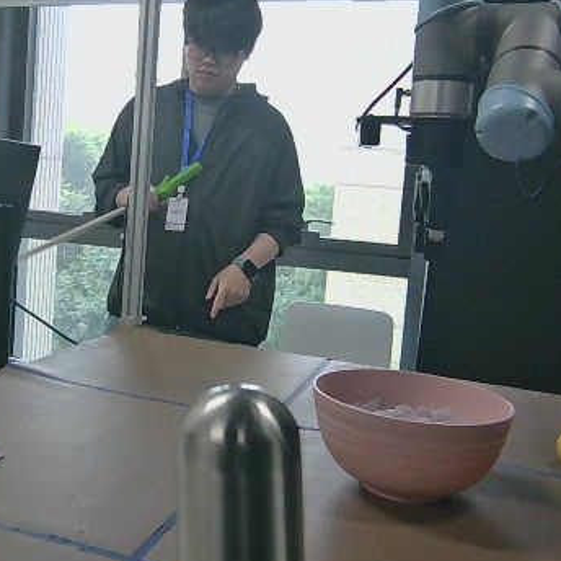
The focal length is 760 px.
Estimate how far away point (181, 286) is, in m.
2.007
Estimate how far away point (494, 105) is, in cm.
78.9
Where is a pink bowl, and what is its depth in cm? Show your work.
Position in the image: (408, 459)
Opposite edges: (318, 419), (498, 453)
Size in the image = √((498 - 318)² + (453 - 419)²) = 183 px
Real size ≈ 16.7 cm
Depth = focal length × real size / size in the image = 760 × 16.7 / 183 = 69.4 cm
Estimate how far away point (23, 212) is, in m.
1.473
